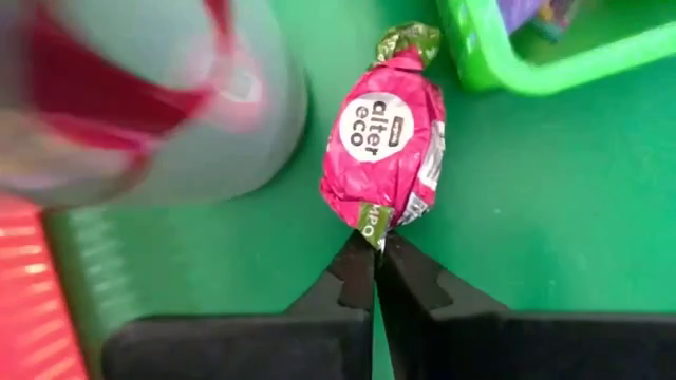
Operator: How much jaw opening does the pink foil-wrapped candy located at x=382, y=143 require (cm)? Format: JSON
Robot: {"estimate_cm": 3.2}
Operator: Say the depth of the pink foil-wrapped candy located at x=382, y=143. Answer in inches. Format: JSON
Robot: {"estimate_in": 3.7}
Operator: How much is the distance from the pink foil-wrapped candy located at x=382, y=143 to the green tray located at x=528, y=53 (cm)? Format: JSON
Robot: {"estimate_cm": 6.1}
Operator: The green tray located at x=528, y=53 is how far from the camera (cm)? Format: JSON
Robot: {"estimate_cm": 11.1}
